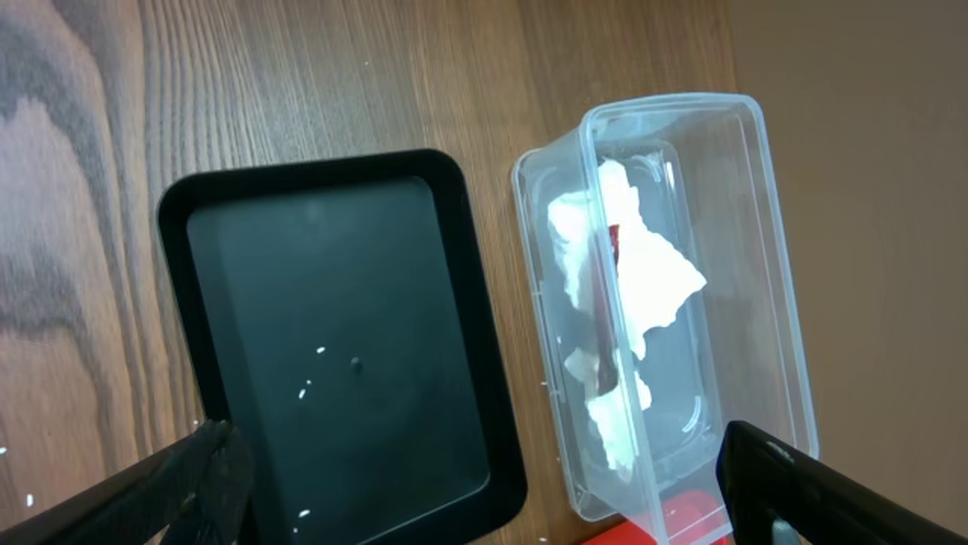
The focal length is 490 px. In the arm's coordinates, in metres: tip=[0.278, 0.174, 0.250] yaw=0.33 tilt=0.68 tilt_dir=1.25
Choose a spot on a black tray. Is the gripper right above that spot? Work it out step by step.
Black tray: at (321, 250)
Where the gripper would land: (308, 346)
Offset right in the image ≈ 0.006 m
Offset up in the image ≈ 0.066 m
Image right, in the arm's axes = (cos(yaw), sin(yaw)) = (cos(0.33), sin(0.33)) = (0.946, 0.324)
Image up, in the arm's axes = (-sin(yaw), cos(yaw)) = (-0.324, 0.946)
Move = offset right × image right + offset up × image up = 0.006 × (0.946, 0.324) + 0.066 × (-0.324, 0.946) = (-0.016, 0.064) m
Target = tip + move = (0.278, 0.174) + (-0.016, 0.064) = (0.262, 0.238) m
Distance to move = √((-0.016)² + 0.064²) = 0.066 m
Lined up (within 0.02 m)? 0.066 ≥ 0.02, so no
